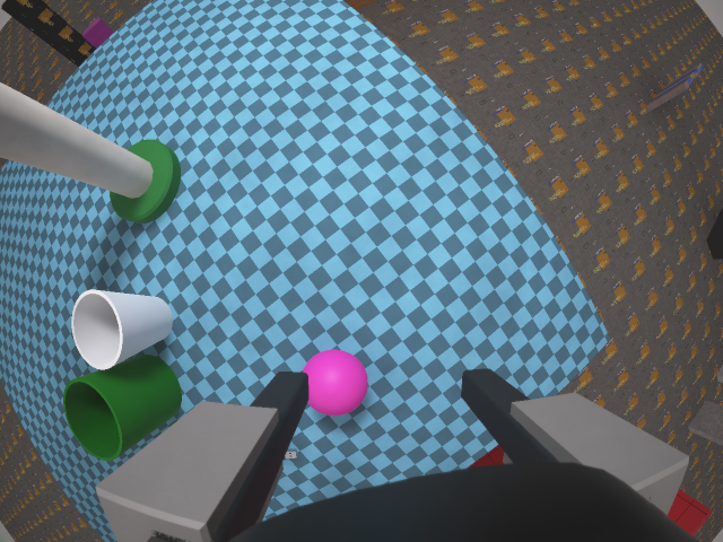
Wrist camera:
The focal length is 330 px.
Judging from the image, how far is the cup near x=103, y=330 from the point at x=602, y=350 in inches? 63.5
Along the viewing direction, how far away is the ball near x=336, y=382 in inches? 9.4
camera to the mug near x=130, y=400 distance pls
Report lengths in inches. 8.4
Which one is more in the foreground, the cup near x=103, y=330 or the point at x=659, y=81? cup near x=103, y=330
Please report the distance between the lens and the point at x=426, y=383. Report lengths in inches. 11.5
